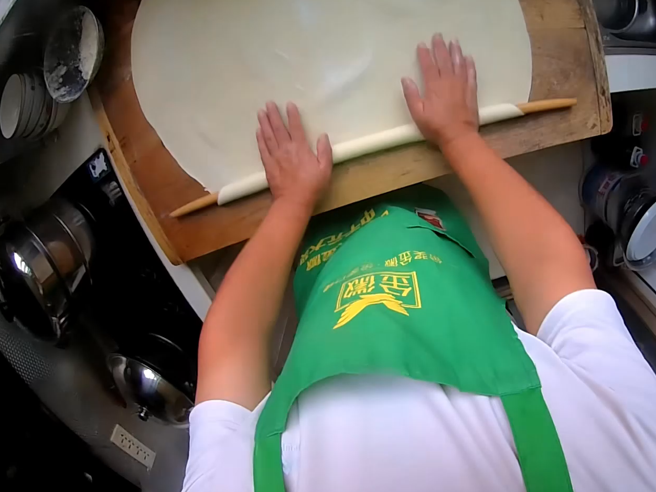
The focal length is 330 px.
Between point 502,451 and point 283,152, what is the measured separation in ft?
1.532

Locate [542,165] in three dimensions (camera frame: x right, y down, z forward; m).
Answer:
(1.018, -0.396, 1.277)

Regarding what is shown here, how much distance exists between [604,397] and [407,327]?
162 mm

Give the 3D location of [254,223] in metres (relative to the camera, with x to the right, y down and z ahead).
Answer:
(-0.136, -0.041, 0.589)

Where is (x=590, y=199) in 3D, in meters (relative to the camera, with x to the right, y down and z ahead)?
(1.233, -0.223, 1.152)

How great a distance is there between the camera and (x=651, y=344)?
32.13 inches

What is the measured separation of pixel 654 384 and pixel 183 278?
867 millimetres

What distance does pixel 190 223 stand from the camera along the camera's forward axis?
61.6 cm

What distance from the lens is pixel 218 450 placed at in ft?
0.723

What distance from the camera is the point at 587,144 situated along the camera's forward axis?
109.7 centimetres

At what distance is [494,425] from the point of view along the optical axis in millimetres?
160

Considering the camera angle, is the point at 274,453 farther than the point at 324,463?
Yes

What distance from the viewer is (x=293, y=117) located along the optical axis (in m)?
0.484

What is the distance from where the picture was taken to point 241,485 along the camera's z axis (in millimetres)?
187

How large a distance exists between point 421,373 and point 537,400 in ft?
0.274

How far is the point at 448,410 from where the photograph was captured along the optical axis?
183 mm

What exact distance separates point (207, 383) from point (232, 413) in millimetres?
70

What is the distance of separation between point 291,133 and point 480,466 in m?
0.483

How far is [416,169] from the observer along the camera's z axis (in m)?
0.527
